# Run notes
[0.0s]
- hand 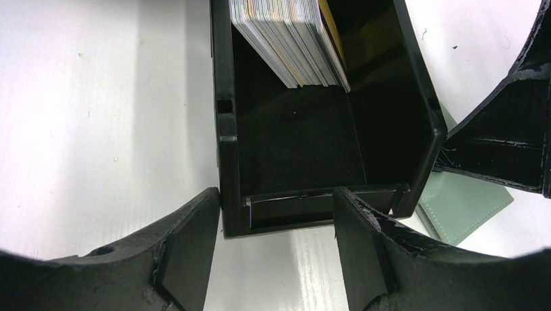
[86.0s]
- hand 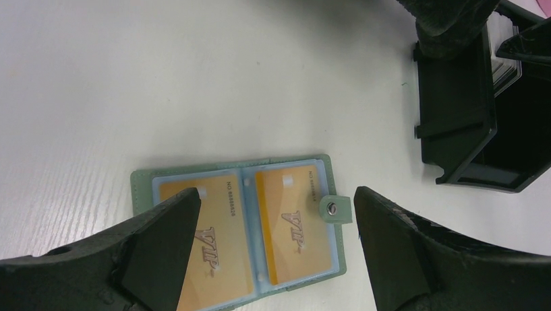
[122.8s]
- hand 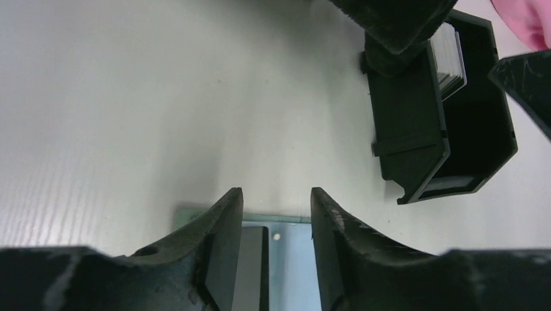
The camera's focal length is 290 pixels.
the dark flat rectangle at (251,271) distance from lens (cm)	21
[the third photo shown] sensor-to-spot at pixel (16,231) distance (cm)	17
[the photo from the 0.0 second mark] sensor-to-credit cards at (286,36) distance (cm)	17
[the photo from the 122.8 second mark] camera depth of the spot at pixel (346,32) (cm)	31
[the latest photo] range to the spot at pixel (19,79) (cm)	18
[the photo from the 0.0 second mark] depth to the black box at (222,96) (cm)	14
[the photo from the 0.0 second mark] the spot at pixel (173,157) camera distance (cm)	20
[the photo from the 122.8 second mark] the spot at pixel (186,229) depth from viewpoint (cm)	9
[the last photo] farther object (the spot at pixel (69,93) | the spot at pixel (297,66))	spot at pixel (297,66)
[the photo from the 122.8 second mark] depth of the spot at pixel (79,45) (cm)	20
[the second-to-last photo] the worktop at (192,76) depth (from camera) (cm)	23
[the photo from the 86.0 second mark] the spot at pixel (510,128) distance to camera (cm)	30
